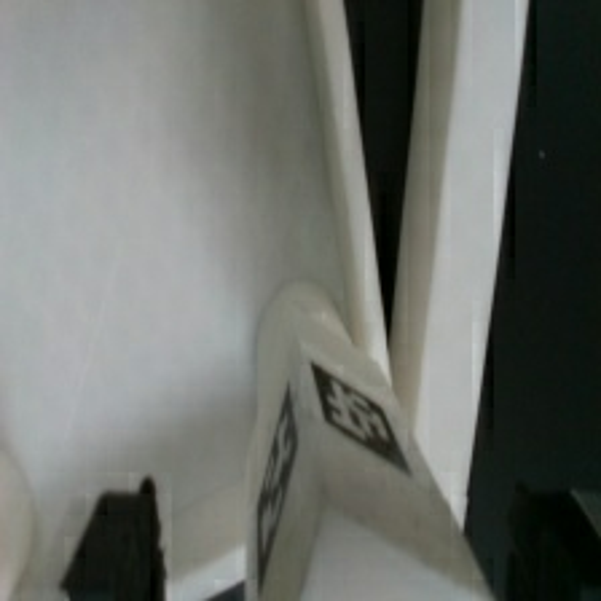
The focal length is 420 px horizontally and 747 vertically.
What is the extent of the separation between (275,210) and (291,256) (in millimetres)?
11

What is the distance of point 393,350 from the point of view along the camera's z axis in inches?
5.93

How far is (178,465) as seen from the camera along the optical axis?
0.15 metres

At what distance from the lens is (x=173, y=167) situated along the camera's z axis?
0.14 m

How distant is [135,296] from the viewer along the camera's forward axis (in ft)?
0.47

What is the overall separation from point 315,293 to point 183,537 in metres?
0.06

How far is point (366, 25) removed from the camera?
0.469 ft

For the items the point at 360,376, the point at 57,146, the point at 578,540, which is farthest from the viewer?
the point at 57,146

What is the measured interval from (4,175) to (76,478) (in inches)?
2.39

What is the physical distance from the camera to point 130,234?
5.50 inches

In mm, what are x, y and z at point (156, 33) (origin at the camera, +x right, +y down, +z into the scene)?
(-46, -46, 133)

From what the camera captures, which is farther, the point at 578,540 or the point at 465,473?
the point at 465,473

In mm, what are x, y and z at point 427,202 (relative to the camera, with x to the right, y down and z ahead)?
(38, -16, 130)

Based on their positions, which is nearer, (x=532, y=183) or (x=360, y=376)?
(x=360, y=376)

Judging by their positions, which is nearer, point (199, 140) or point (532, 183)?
point (199, 140)

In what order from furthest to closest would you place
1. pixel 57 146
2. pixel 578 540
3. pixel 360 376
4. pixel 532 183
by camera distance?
1. pixel 532 183
2. pixel 57 146
3. pixel 360 376
4. pixel 578 540

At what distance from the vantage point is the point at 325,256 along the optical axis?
5.86 inches

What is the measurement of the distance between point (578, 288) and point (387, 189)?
8.2 cm

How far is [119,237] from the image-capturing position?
139 millimetres

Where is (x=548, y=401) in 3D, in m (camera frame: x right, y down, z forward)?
(0.099, 0.024, 0.172)

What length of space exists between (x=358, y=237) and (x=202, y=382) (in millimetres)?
63

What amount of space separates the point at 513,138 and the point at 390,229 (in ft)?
0.16

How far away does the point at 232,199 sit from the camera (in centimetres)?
14.2
